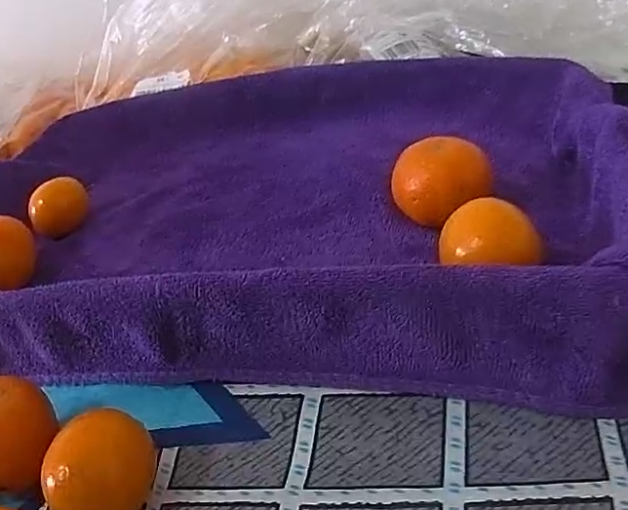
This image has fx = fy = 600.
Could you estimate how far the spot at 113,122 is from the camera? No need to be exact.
0.37 m
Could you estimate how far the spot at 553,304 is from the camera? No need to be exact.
0.15 m
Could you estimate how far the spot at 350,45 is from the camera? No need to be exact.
0.36 m
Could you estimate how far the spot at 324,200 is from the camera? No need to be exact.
0.27 m
